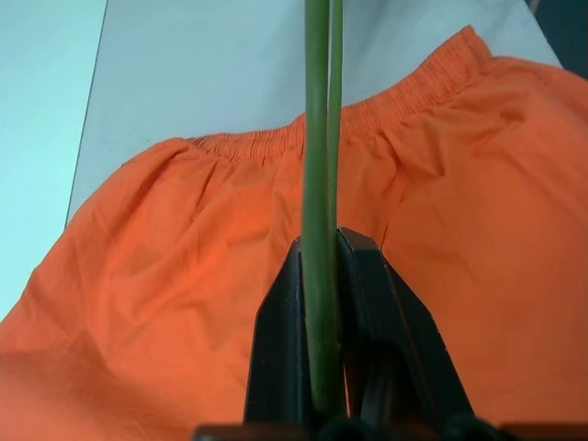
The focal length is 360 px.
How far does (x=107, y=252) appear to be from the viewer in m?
0.26

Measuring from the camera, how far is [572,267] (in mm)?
171

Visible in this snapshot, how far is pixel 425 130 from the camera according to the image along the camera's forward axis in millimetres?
214

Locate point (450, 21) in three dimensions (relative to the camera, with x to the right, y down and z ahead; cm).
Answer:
(11.9, -15.0, 26.8)

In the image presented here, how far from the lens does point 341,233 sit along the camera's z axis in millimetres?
79

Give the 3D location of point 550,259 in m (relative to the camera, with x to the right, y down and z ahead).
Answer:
(0.127, 0.019, 0.175)

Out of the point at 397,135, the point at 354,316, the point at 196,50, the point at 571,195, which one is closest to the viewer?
the point at 354,316

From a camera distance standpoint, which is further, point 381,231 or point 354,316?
point 381,231

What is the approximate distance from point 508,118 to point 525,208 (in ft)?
0.16

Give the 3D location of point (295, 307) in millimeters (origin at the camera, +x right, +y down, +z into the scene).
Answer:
(1, 16, 66)

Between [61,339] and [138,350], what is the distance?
6.2cm

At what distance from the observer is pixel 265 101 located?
29.4cm

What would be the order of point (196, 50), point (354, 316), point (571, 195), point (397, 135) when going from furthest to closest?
point (196, 50), point (397, 135), point (571, 195), point (354, 316)

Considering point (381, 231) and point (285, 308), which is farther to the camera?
point (381, 231)

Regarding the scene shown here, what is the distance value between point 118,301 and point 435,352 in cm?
23.4

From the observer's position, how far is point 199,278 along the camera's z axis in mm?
232

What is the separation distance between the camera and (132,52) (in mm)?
379

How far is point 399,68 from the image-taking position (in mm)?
266

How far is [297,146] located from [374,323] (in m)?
0.19

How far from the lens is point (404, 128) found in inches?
8.85

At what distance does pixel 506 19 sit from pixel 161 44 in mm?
310

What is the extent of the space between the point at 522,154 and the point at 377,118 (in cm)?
8.8
